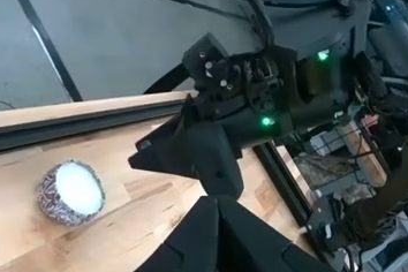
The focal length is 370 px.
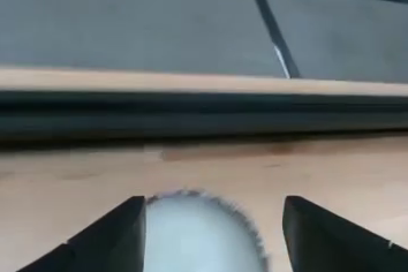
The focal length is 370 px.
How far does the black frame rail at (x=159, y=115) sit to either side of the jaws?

2.2 cm to the left.

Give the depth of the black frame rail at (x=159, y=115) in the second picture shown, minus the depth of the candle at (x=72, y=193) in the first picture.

-17.6 cm.

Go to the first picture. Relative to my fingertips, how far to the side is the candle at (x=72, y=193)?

11.7 cm to the left.

